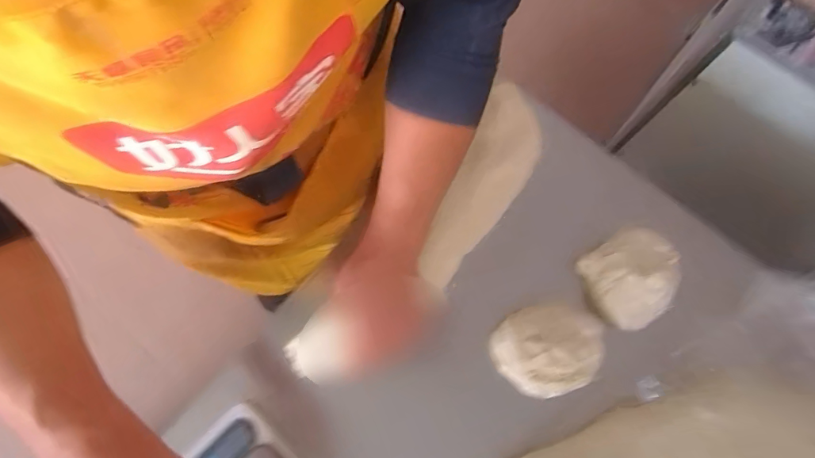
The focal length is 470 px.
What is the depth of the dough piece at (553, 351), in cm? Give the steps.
Edges: (488, 351), (604, 351)
Real span: about 12.2 cm
Span in the image = 604 - 488 = 116 px
Depth = focal length * real span / span in the image = 470 * 12.2 / 116 = 49.4 cm
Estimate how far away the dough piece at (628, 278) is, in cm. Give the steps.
Edges: (593, 304), (674, 247)
Real span: about 10.6 cm
Span in the image = sqrt((674 - 593)^2 + (304 - 247)^2) = 99 px
Depth = focal length * real span / span in the image = 470 * 10.6 / 99 = 50.3 cm
